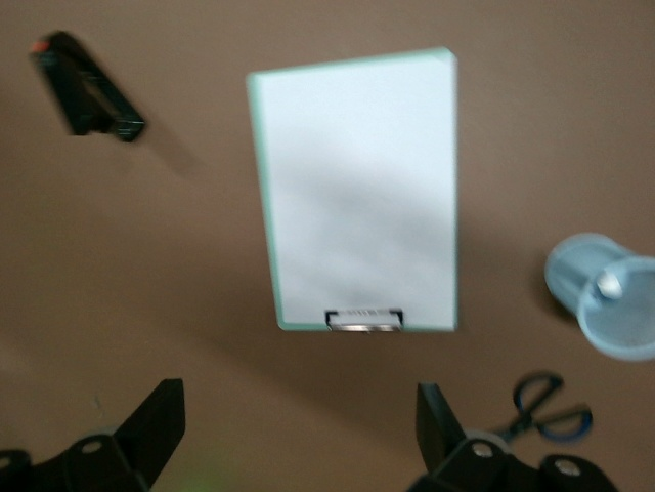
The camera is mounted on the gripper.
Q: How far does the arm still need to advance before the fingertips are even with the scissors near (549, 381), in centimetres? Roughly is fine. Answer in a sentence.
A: The axial distance from the jaws to the scissors near (549, 381) is 29 cm.
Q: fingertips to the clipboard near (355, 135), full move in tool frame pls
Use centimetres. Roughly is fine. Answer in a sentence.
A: To bring the fingertips to the clipboard near (355, 135), the gripper must move 4 cm right, 15 cm up and 29 cm forward.
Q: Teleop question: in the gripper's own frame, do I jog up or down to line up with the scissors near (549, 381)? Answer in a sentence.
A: To aim directly at the scissors near (549, 381), the end effector must shift, in its own frame, down.
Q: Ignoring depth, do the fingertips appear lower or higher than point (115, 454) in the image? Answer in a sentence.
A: The fingertips are higher in the image.
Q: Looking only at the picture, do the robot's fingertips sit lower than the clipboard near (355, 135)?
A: Yes.
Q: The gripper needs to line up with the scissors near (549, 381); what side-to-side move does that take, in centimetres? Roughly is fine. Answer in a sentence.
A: To be in line with the scissors near (549, 381), the fingertips should slide 27 cm right.
